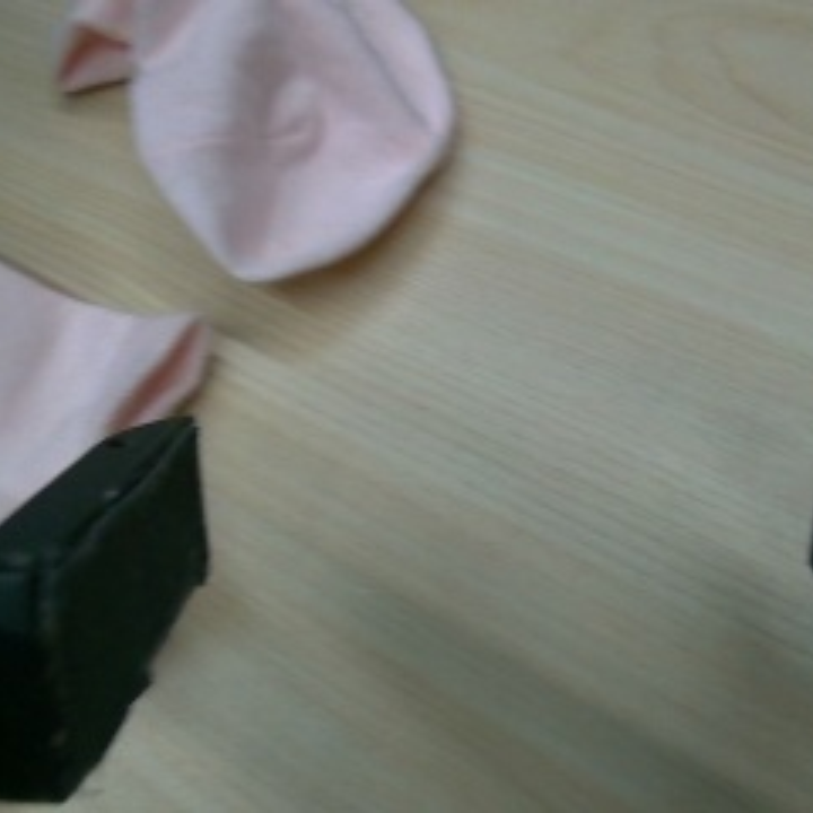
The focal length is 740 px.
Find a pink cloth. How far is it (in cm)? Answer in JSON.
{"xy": [293, 99], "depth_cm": 15.5}
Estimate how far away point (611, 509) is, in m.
0.124
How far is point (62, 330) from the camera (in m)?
0.151
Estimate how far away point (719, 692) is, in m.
0.110
